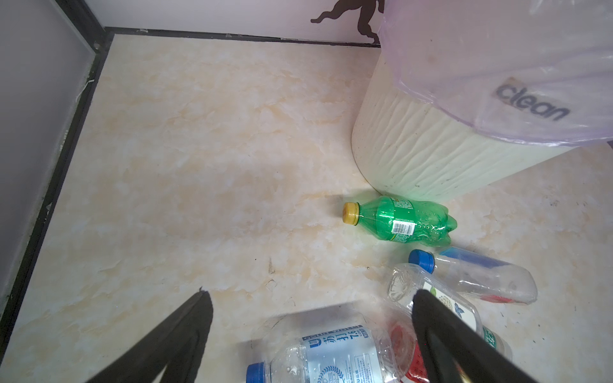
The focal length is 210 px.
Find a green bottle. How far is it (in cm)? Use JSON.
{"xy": [399, 220], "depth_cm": 29.5}
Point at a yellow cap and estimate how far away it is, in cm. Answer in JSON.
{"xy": [352, 208], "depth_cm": 30.7}
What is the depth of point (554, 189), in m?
0.435
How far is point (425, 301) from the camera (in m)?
0.090
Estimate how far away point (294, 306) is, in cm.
28.9
